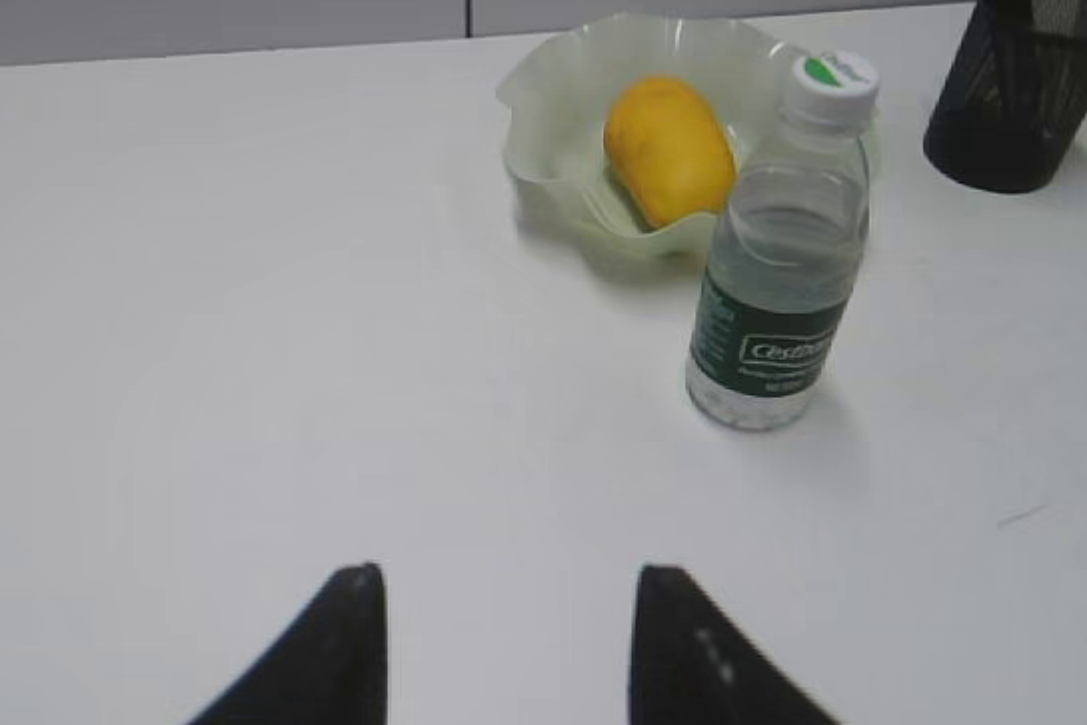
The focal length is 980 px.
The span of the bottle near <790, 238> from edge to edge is 5.6 cm.
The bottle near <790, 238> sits 38.4 cm from the camera.
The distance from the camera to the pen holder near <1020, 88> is 54.6 cm.
